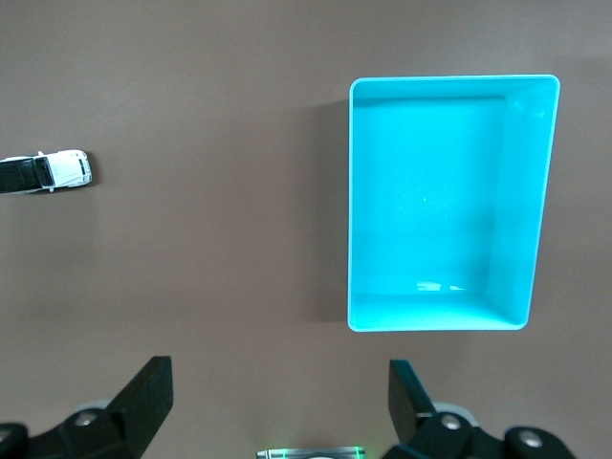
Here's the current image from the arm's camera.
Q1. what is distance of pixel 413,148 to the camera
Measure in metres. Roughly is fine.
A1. 0.54

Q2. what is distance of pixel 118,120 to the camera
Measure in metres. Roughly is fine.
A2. 0.54

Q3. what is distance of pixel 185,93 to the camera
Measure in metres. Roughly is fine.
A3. 0.53

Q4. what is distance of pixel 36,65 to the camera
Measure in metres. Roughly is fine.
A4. 0.52

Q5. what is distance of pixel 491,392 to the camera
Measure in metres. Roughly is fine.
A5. 0.64

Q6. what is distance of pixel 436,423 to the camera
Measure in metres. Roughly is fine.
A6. 0.10

